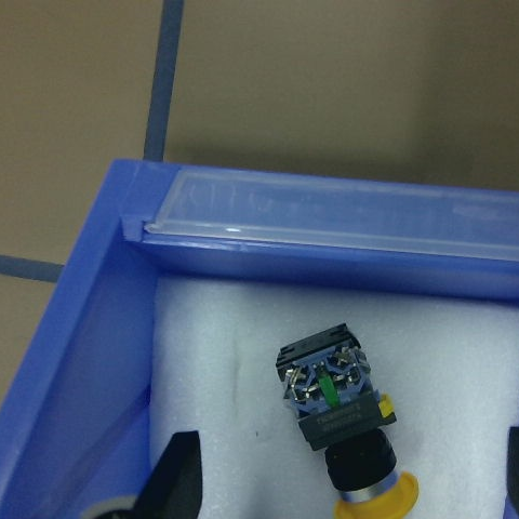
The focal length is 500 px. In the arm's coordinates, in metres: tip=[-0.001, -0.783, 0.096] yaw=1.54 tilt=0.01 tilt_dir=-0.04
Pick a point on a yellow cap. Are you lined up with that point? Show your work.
Yellow cap: at (408, 491)
Spot straight below the gripper: (342, 393)
Offset right in the image ≈ 0.027 m
Offset up in the image ≈ -0.046 m
Image right, in the arm's axes = (cos(yaw), sin(yaw)) = (cos(1.54), sin(1.54)) = (0.031, 1.000)
Image up, in the arm's axes = (-sin(yaw), cos(yaw)) = (-1.000, 0.031)
Move = offset right · image right + offset up · image up = 0.027 · (0.031, 1.000) + (-0.046) · (-1.000, 0.031) = (0.047, 0.026) m
Target = tip + move = (-0.001, -0.783) + (0.047, 0.026) = (0.046, -0.757) m
Length of the move = √(0.047² + 0.026²) = 0.054 m
Lined up (within 0.02 m)? 0.054 ≥ 0.02, so no
